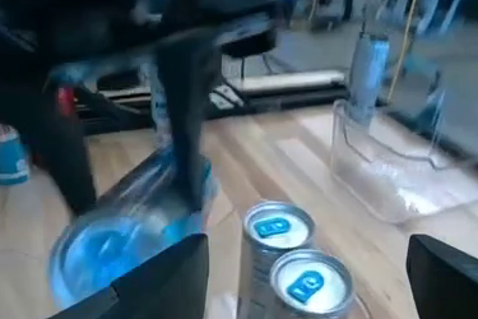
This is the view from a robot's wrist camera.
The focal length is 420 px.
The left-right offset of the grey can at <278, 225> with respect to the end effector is five millimetres to the left.
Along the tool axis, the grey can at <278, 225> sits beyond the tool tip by one hundred seventy millimetres.
